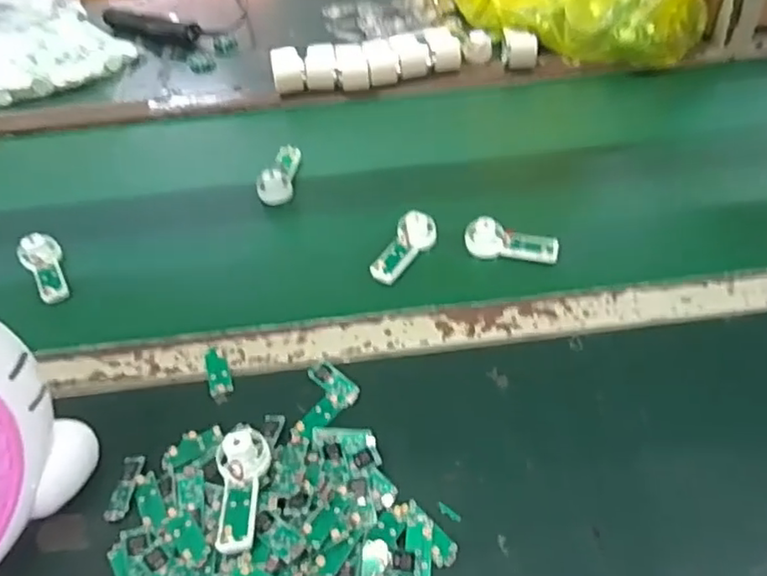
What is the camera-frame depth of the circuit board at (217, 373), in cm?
55.7
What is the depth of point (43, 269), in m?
0.65
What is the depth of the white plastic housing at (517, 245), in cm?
64.3
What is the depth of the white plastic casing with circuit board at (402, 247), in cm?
64.5
